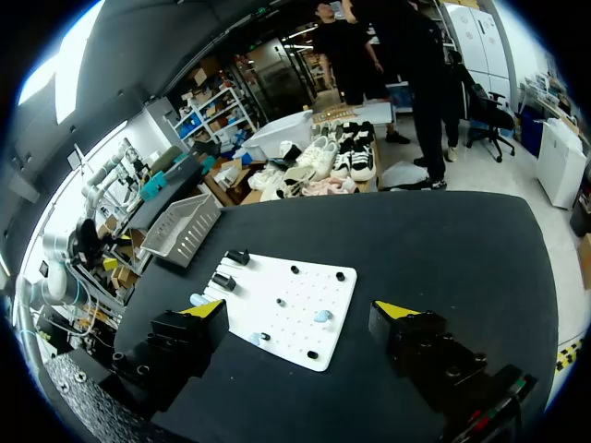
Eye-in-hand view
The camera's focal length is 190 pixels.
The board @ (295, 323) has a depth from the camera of 10.3 inches.
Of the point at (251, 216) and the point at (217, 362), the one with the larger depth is the point at (251, 216).
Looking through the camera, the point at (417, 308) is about 8.2 inches away.
